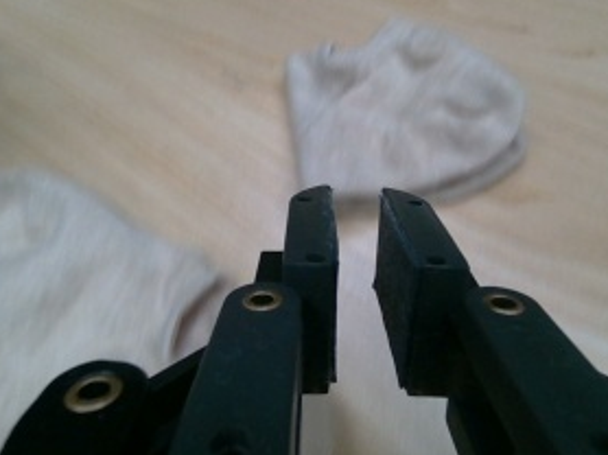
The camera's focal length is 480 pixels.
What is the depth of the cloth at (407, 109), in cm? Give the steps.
Physical size ≈ 8.8 cm
Opposite edges: (292, 112), (524, 106)
Size in pixels = √((524 - 292)² + (112 - 106)²) = 232 px
Distance from the camera = focal length × physical size / size in pixels = 480 × 8.8 / 232 = 18.2 cm
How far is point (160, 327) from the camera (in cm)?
15.0
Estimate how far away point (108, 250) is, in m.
0.161
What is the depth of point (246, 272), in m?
0.161
